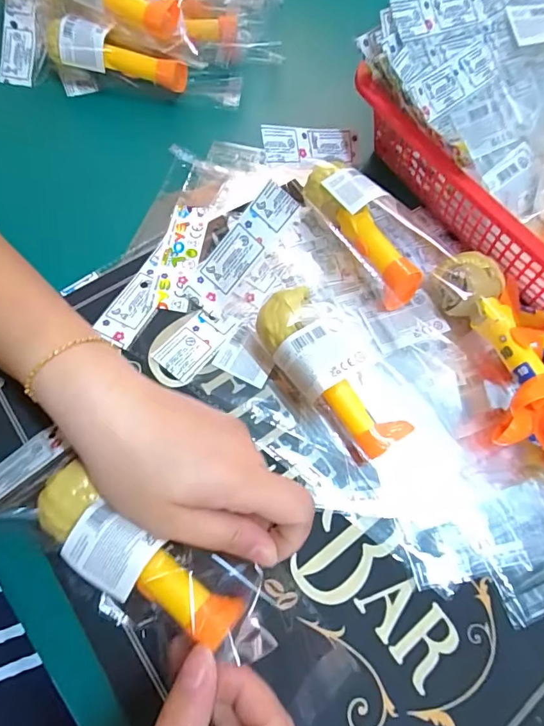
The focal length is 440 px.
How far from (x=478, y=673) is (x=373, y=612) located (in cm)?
6.3

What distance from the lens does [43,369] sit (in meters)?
0.21

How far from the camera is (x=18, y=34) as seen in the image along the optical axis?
41.7 centimetres

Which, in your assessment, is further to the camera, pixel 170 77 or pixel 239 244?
pixel 170 77

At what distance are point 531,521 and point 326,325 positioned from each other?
177 mm

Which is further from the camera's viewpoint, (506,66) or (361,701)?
(506,66)

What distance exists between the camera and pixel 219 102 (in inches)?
16.40

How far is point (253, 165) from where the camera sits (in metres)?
0.39

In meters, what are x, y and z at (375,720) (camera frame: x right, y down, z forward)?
(0.054, 0.186, 0.228)

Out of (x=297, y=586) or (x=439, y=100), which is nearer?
(x=297, y=586)

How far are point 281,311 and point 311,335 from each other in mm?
26

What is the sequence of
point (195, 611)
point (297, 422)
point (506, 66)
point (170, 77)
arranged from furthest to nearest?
point (170, 77) > point (506, 66) > point (297, 422) > point (195, 611)

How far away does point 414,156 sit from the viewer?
0.34 meters

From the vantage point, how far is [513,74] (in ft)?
1.20

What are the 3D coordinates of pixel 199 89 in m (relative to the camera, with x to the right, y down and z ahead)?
(-0.070, -0.264, 0.422)

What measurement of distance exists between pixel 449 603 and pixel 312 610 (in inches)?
3.15

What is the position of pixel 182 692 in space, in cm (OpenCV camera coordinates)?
(-3.7, 13.7, 18.2)

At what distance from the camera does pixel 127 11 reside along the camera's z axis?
385 mm

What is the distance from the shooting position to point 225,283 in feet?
1.03

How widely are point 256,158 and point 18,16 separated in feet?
0.86

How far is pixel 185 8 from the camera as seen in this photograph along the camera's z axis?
1.342ft

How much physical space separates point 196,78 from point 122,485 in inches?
15.69

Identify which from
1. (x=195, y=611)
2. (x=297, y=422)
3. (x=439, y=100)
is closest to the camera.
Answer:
(x=195, y=611)
